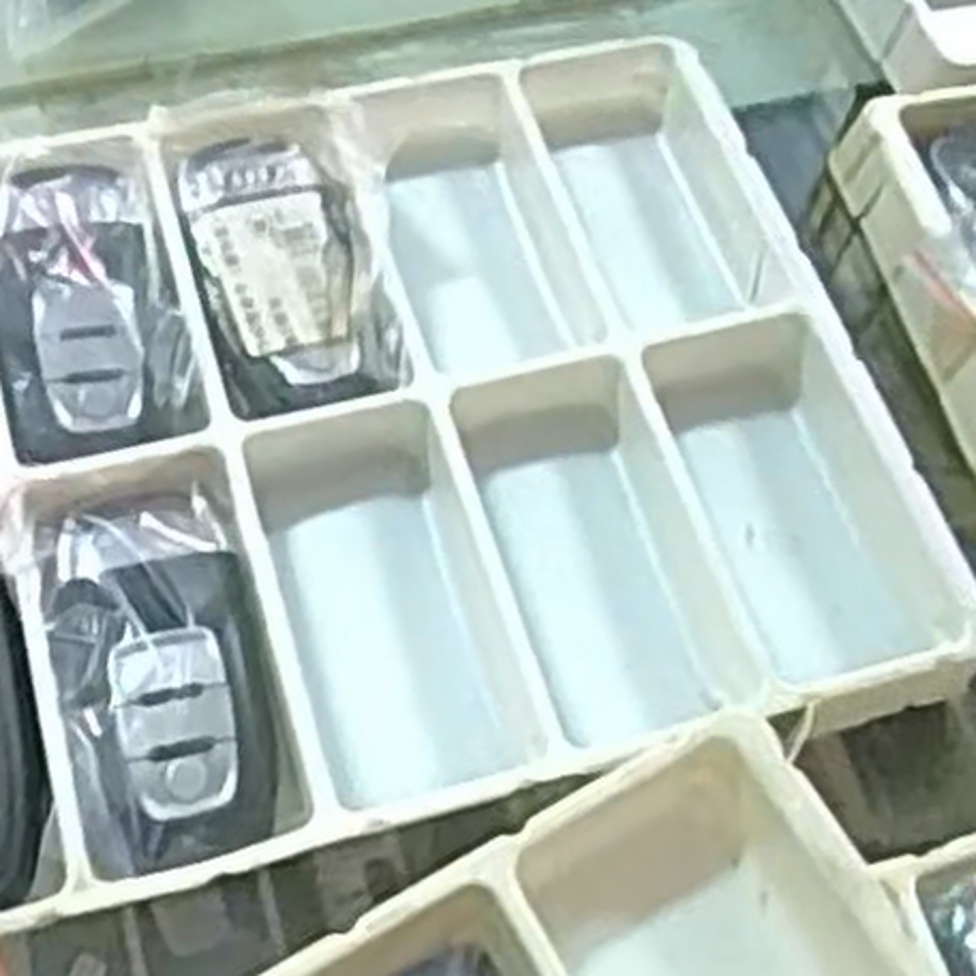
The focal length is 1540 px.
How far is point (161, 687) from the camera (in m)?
0.297
